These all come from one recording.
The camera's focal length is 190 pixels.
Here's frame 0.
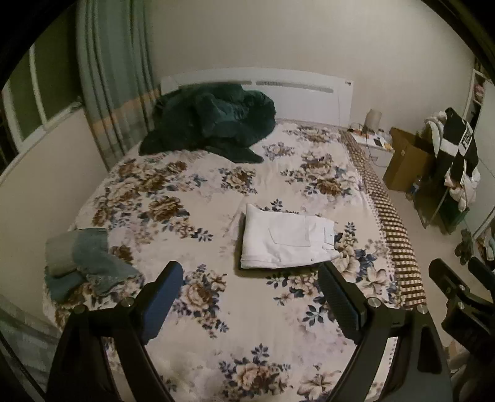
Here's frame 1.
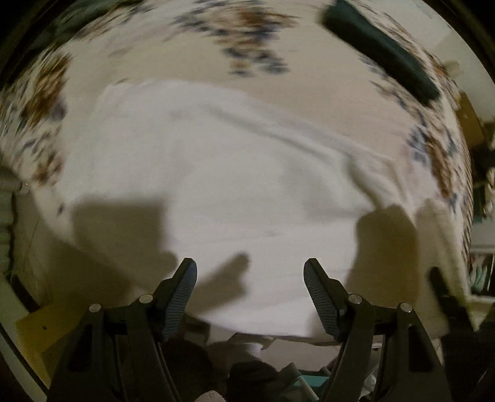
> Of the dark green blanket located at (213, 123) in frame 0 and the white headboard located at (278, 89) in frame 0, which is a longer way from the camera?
white headboard
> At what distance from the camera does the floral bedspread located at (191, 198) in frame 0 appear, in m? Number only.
0.80
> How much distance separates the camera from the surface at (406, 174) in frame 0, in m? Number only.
1.40
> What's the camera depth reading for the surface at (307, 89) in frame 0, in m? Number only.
1.34
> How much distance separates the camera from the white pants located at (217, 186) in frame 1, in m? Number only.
0.20
